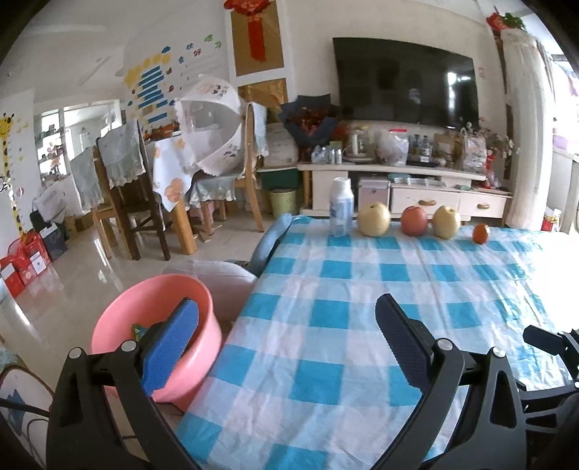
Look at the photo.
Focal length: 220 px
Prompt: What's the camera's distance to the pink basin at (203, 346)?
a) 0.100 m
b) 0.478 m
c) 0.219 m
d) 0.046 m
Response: c)

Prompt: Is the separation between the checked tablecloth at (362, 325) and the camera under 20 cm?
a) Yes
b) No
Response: b)

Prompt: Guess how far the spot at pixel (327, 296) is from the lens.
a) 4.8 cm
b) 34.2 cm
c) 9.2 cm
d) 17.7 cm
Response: b)

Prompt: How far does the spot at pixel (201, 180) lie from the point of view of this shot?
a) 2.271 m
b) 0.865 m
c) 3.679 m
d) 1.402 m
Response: d)

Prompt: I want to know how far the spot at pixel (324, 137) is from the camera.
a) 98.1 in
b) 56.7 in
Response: b)

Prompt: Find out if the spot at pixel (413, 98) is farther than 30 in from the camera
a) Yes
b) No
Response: a)

